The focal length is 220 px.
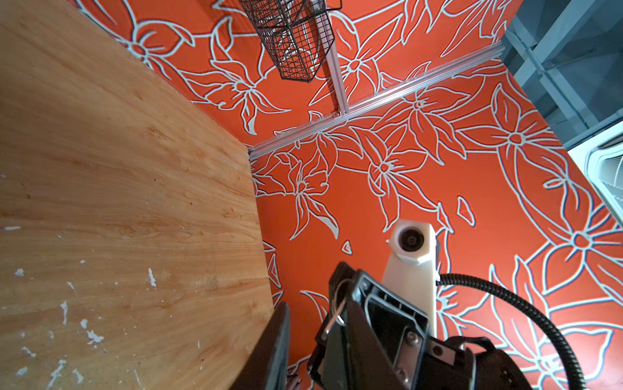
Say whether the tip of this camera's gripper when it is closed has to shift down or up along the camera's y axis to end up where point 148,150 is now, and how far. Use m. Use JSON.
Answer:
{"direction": "up", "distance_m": 0.116}

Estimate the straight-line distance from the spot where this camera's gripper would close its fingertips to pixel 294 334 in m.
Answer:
0.72

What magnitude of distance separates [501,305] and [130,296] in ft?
2.63

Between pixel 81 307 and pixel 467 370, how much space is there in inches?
15.20

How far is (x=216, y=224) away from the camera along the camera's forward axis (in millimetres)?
525

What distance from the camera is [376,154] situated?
30.05 inches

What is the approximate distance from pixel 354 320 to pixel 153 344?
14.92 inches

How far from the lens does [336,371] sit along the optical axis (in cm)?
12.0

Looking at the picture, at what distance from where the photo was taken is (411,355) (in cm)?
13.2

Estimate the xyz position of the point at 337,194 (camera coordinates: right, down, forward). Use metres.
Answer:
(0.075, 0.022, 0.768)

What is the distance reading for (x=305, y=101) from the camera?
73.6 cm

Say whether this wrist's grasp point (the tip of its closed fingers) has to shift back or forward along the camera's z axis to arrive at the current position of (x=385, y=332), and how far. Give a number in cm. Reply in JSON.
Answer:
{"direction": "forward", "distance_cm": 4.3}

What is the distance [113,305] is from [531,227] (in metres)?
0.90

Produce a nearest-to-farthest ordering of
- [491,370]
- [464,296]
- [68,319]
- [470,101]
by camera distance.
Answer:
[491,370] → [68,319] → [464,296] → [470,101]

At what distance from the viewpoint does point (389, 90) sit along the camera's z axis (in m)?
0.78

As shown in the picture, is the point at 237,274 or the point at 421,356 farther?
the point at 237,274

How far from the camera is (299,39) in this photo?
1.760 ft

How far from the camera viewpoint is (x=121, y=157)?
354mm

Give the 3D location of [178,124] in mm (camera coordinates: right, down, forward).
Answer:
(-321, -137, 508)

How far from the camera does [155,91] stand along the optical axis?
46.8 centimetres

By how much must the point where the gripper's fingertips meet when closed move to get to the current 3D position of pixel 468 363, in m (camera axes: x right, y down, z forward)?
(0.095, 0.051, 0.041)

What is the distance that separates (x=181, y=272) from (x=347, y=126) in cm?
66.3

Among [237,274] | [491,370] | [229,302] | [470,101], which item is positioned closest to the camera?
[491,370]

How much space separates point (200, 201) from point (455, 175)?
71.8 centimetres

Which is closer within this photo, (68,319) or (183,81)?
(68,319)

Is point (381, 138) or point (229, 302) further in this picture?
point (381, 138)

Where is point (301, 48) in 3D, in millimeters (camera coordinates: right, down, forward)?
(-38, -330, 557)
